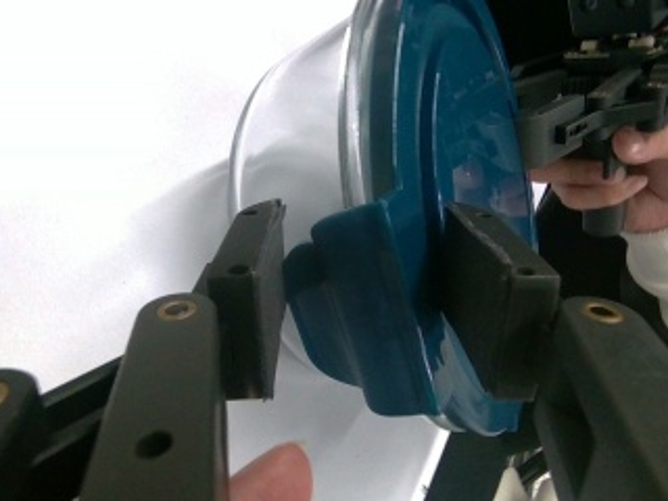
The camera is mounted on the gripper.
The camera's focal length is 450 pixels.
(1) How distant is the surface at (220,236) from the surface at (46,120)?
Solution: Approximately 6.6 cm.
(2) How far is the surface at (218,72) from the surface at (326,257)?
Solution: I get 14.1 cm.
(3) Would you say the surface at (46,120) is behind the surface at (140,63), depth-wise, from the camera's view? Return a boolean.
Solution: false
(4) Which is further off, the surface at (220,236) or the surface at (218,72)?
Solution: I think the surface at (218,72).
(5) What is the depth value of the surface at (650,57)?
Solution: The depth is 21.9 cm.
